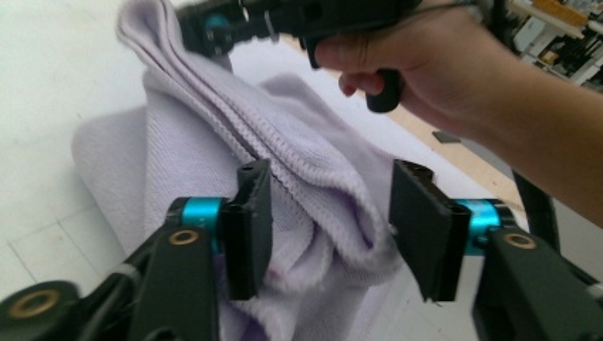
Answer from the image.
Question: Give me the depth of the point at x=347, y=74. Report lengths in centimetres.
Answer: 20.3

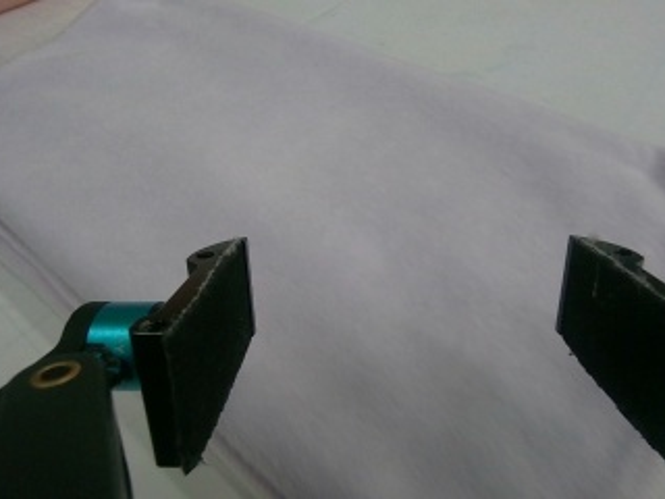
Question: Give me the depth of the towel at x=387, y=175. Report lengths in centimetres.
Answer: 20.0

